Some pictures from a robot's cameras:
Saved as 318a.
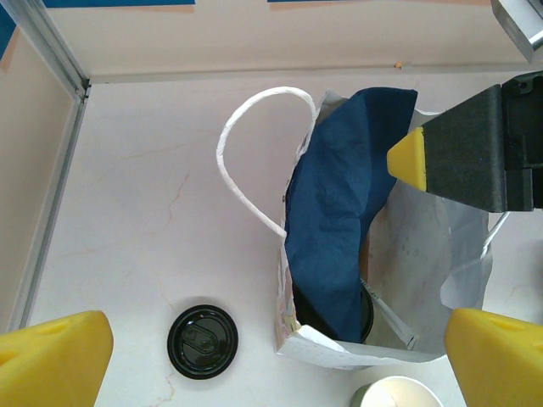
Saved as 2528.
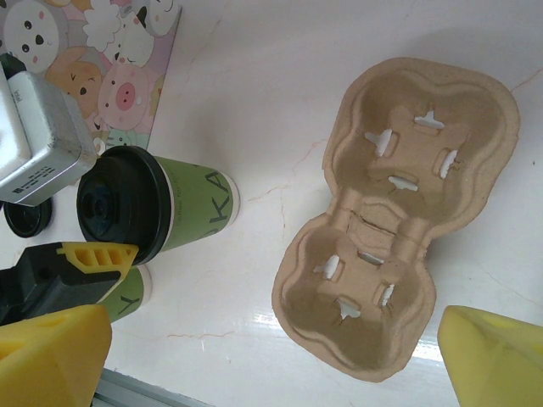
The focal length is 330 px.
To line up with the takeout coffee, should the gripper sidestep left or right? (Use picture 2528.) left
